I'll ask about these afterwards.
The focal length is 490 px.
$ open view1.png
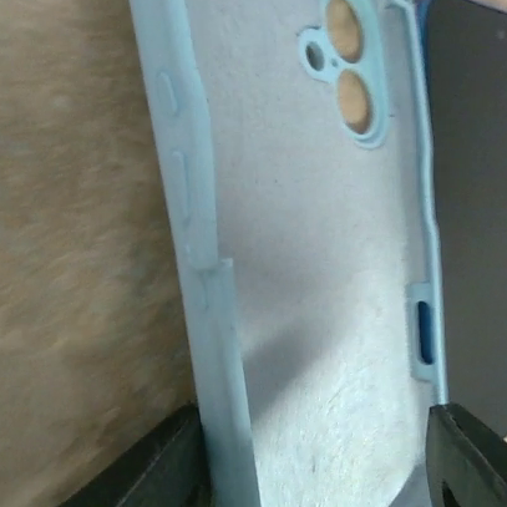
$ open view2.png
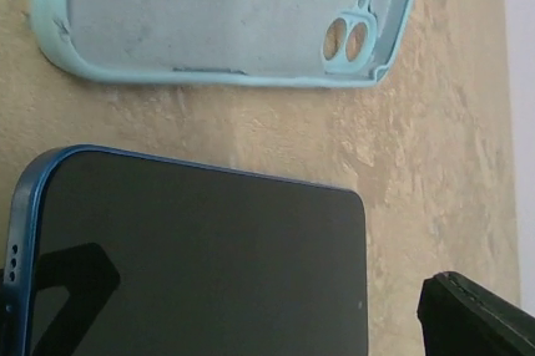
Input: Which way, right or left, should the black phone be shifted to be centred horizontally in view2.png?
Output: right
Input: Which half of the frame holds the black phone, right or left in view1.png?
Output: right
